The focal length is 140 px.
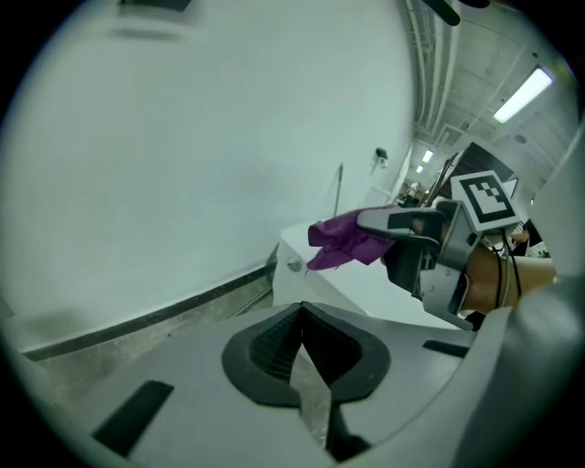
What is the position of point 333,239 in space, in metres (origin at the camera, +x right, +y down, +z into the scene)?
(0.056, 0.009, 0.213)

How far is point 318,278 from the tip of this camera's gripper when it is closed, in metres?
0.231

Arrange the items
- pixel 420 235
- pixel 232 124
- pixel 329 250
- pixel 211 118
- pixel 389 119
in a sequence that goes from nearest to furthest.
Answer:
pixel 420 235 → pixel 329 250 → pixel 211 118 → pixel 232 124 → pixel 389 119

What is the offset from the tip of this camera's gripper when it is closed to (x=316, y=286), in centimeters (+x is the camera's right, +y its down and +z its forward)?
(4.1, 8.2, 23.3)

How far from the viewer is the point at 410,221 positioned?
0.140 m

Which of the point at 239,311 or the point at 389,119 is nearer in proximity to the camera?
the point at 239,311

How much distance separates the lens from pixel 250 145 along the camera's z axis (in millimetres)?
384

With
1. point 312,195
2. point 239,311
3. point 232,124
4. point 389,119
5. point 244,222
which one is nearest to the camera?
point 232,124

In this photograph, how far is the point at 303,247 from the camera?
1.210 feet

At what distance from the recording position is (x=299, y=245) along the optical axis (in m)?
0.369

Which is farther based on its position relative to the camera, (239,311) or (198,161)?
(239,311)

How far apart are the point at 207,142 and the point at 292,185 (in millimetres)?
410

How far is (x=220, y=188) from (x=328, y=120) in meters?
0.569

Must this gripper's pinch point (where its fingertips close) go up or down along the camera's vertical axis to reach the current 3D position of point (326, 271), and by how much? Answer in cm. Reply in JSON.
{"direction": "down", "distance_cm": 3.9}

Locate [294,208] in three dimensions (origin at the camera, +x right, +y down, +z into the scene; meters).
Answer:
(-0.016, -0.140, 0.755)

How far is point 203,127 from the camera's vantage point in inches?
10.12

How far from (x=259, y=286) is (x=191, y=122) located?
81.7cm

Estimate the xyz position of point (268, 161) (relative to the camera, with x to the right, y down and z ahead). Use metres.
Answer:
(-0.107, -0.266, 0.465)

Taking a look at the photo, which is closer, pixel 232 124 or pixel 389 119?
pixel 232 124

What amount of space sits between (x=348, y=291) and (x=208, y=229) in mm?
478

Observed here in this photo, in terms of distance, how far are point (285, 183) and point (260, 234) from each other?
270 mm

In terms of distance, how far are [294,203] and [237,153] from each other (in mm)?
406

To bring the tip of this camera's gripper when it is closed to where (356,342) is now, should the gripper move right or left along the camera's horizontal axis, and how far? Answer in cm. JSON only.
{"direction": "right", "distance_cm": 2.0}

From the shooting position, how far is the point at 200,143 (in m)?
0.278

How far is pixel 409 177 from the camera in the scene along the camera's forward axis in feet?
13.779

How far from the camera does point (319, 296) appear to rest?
34.6cm

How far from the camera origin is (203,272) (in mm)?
510
